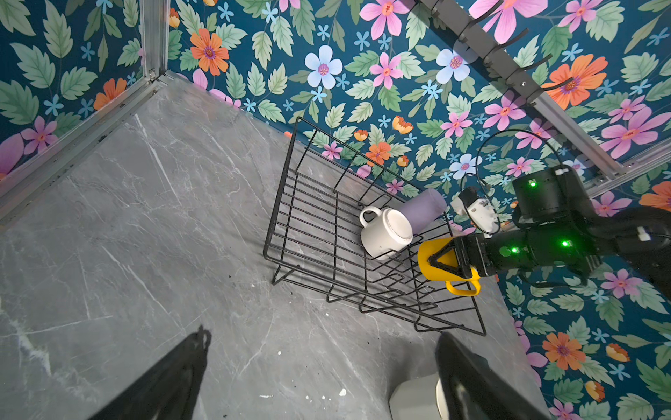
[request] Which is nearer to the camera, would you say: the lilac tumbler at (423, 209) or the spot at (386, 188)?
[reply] The lilac tumbler at (423, 209).
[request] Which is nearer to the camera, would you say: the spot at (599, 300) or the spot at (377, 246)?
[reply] The spot at (377, 246).
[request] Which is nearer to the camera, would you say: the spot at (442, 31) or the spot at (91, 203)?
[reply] The spot at (91, 203).
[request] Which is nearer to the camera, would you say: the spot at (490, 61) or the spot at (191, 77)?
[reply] The spot at (490, 61).
